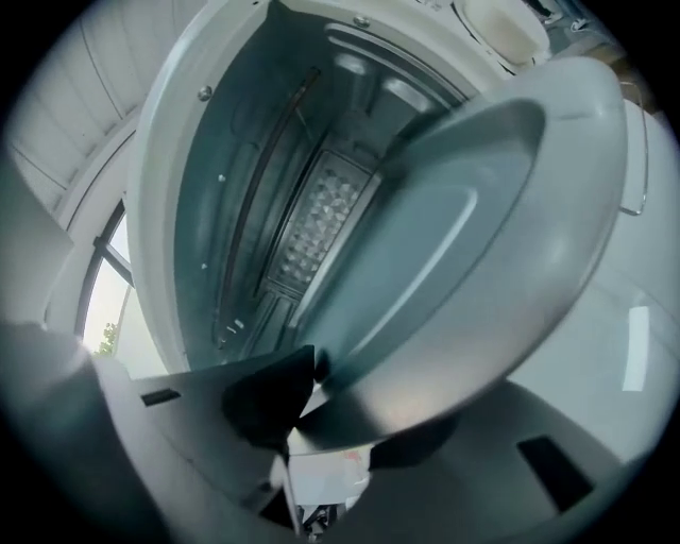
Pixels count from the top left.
Quick sanity check: point (305, 281) more than 10 inches out from the camera? (yes/no)
=> Yes.
